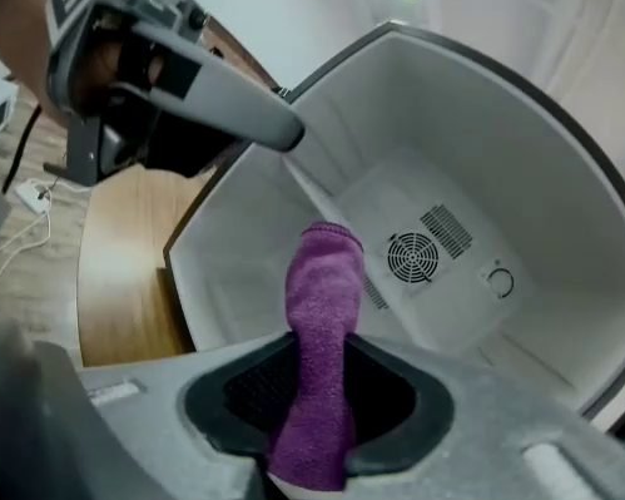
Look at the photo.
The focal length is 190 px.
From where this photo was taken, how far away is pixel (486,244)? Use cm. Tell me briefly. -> I'd say 23.0 cm.
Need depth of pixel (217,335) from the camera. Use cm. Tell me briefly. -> Close to 22.6 cm.
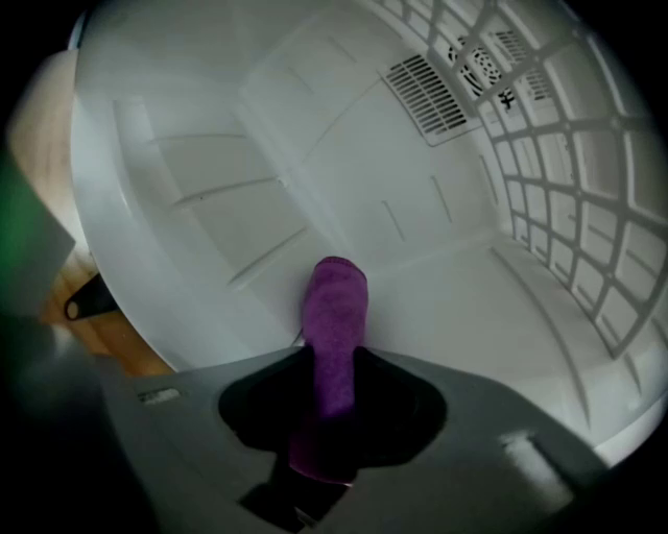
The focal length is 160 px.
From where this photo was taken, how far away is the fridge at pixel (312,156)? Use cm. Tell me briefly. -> I'd say 16.5 cm.
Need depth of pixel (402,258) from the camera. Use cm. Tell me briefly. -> Close to 19.1 cm.
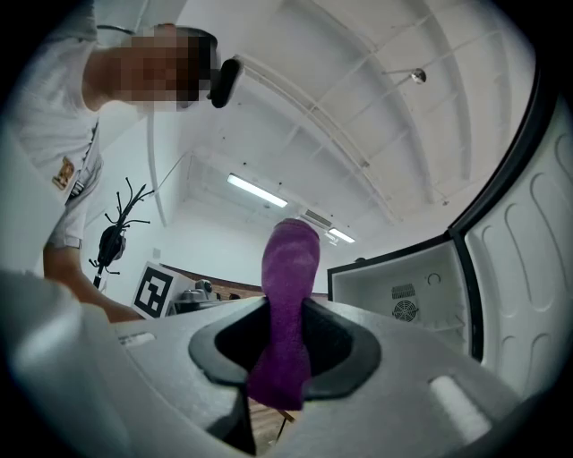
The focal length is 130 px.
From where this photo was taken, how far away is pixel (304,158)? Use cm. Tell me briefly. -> I'd say 239.2 cm.
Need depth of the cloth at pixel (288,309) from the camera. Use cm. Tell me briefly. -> Close to 9.3 cm.
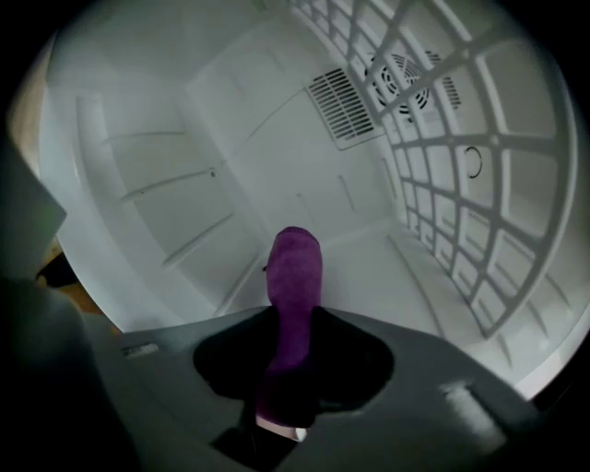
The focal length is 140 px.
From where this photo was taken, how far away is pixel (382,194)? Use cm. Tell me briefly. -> I'd say 16.3 cm.
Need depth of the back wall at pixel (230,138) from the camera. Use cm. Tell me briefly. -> Close to 16.2 cm.
